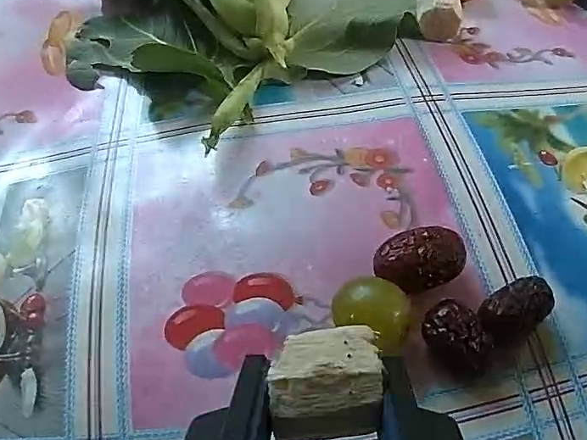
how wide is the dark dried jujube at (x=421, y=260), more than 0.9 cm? Yes.
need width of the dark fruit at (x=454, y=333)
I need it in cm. Looks like 1.7 cm.
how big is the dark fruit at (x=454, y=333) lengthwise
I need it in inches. 1.0 in or so.
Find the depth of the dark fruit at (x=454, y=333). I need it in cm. Approximately 14.7 cm.
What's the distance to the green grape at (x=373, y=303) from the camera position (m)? The camera is 0.150 m from the green grape at (x=373, y=303).
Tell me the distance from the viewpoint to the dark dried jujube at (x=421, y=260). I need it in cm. Somewhere near 16.2 cm.
